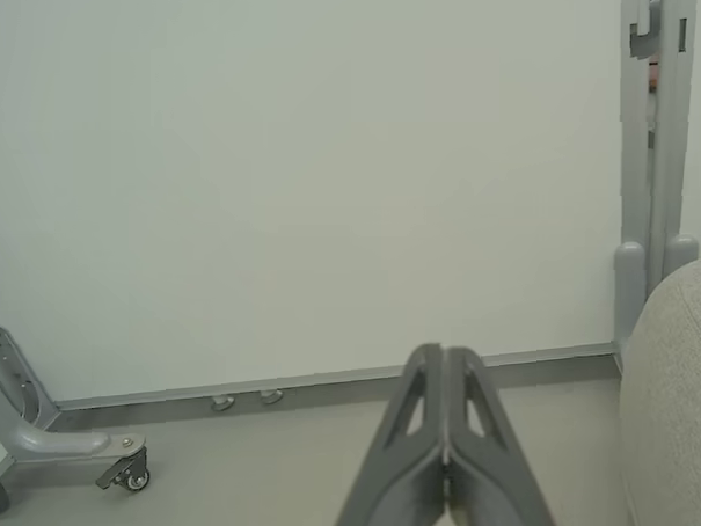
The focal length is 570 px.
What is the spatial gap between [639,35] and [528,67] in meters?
0.127

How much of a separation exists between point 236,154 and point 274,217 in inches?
3.65

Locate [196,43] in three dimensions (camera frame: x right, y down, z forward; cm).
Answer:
(-17.9, -25.7, 72.2)

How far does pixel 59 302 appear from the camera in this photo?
922 millimetres

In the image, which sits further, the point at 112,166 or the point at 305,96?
the point at 112,166

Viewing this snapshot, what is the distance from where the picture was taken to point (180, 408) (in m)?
1.035

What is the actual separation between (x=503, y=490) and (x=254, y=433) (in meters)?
0.913

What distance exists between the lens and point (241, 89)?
736 mm

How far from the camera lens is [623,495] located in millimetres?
634

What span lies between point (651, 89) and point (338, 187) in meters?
0.404

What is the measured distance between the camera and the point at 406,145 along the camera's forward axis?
0.728m

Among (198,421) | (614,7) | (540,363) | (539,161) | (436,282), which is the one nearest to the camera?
(614,7)

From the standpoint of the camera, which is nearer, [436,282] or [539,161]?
[539,161]

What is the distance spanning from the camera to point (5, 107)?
79.8 cm

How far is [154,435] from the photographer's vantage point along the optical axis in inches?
39.31

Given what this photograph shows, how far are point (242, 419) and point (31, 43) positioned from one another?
0.609m

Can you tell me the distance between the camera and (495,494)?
6.8 cm

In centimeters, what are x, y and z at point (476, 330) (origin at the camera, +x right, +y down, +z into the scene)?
(18.7, 10.1, 81.9)

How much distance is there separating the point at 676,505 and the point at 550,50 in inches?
20.18

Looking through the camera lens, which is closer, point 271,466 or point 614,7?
point 614,7

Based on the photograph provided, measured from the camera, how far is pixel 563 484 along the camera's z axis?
0.671 metres

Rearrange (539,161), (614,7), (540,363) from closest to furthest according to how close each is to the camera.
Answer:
(614,7) < (539,161) < (540,363)

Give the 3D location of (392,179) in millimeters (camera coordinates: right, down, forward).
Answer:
(56, -107, 749)
